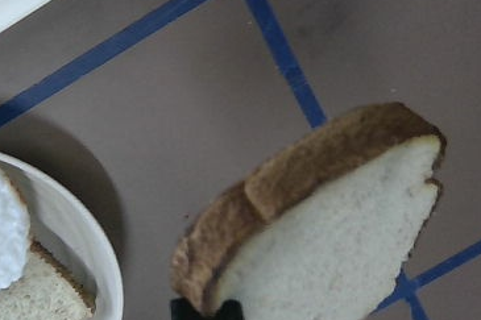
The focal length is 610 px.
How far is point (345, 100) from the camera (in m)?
0.341
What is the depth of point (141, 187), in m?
0.344
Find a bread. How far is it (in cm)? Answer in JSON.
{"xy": [307, 241], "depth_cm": 15.8}
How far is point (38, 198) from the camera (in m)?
0.332
